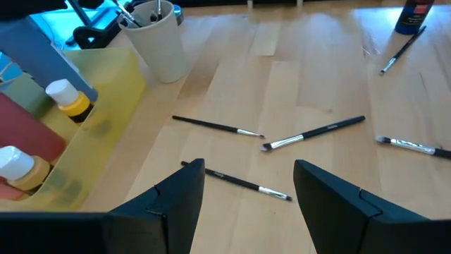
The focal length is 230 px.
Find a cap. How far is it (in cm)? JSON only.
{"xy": [16, 161], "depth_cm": 21.4}
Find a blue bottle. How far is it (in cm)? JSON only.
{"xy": [417, 17], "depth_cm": 34.8}
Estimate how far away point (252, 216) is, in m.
0.240
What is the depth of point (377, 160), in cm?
25.3
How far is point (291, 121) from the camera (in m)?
0.306
